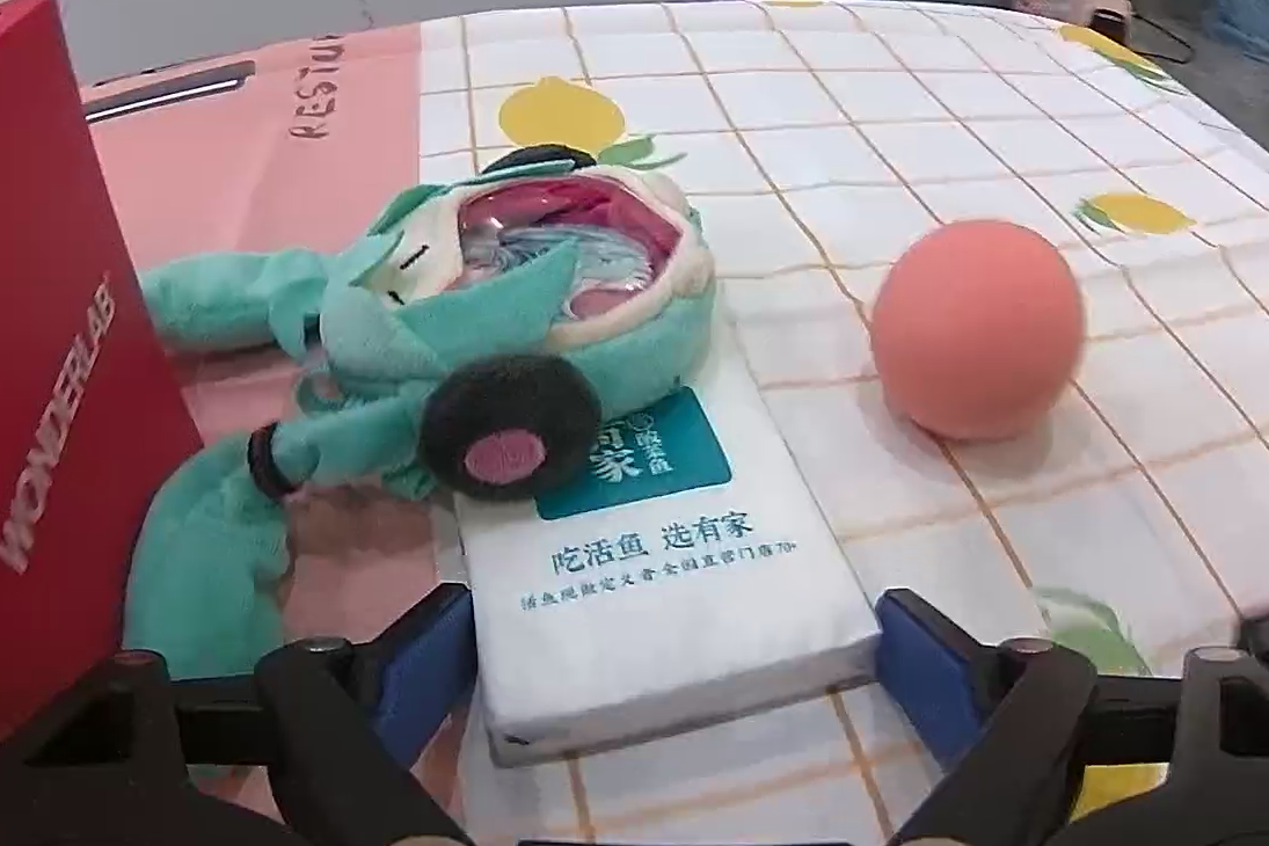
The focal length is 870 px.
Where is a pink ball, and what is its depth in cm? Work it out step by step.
Location: (977, 344)
Opposite edges: (959, 220), (996, 442)
Size in the image = sqrt((996 - 959)^2 + (442 - 220)^2) = 225 px
True size ≈ 4.9 cm
Distance = focal length * true size / size in the image = 870 * 4.9 / 225 = 18.9 cm
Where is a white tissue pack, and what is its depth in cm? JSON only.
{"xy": [670, 603], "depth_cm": 13.9}
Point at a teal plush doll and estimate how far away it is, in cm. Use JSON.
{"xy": [461, 336], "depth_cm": 15.2}
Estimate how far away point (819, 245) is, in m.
0.242
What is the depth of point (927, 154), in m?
0.290
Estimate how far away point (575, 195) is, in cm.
19.6
